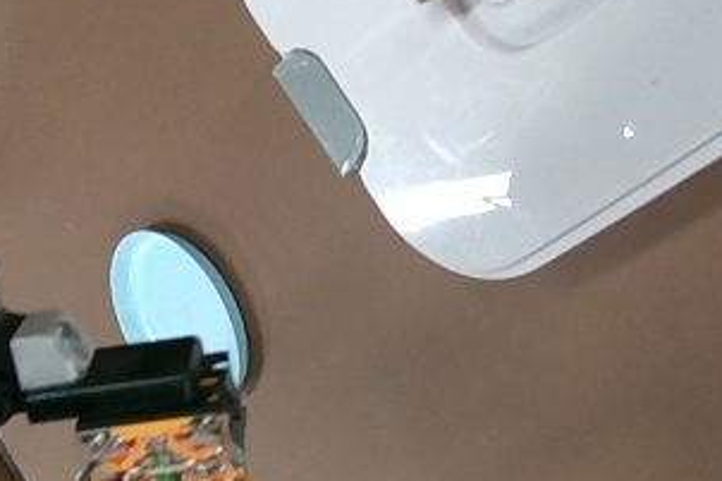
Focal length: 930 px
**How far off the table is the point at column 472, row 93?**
15.5 centimeters

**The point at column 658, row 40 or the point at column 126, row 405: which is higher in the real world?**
the point at column 126, row 405

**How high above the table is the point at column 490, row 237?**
15.6 centimeters

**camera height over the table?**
47.7 centimeters

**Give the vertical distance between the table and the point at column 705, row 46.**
15.4 centimeters

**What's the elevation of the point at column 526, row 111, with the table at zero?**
15.5 centimeters

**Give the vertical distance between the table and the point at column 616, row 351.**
0.0 centimeters

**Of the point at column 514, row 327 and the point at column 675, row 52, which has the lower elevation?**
the point at column 514, row 327

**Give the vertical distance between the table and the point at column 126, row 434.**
35.8 centimeters

